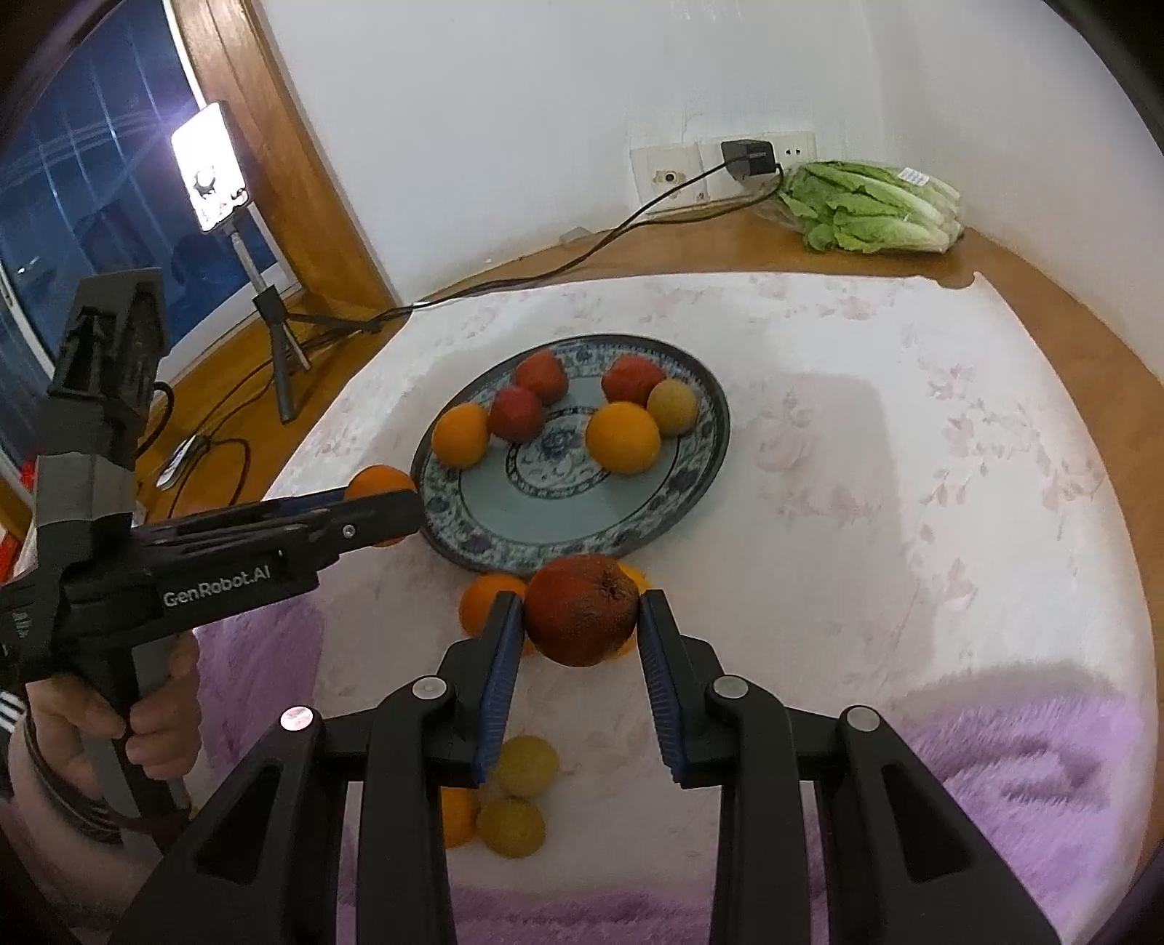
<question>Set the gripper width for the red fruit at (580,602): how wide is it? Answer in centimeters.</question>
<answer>~3 cm.</answer>
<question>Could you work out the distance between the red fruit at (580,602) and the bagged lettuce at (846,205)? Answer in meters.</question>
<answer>~0.45 m.</answer>
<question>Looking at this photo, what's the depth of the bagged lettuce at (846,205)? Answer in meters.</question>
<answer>~0.31 m.</answer>
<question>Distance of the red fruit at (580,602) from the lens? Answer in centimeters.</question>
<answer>~11 cm.</answer>
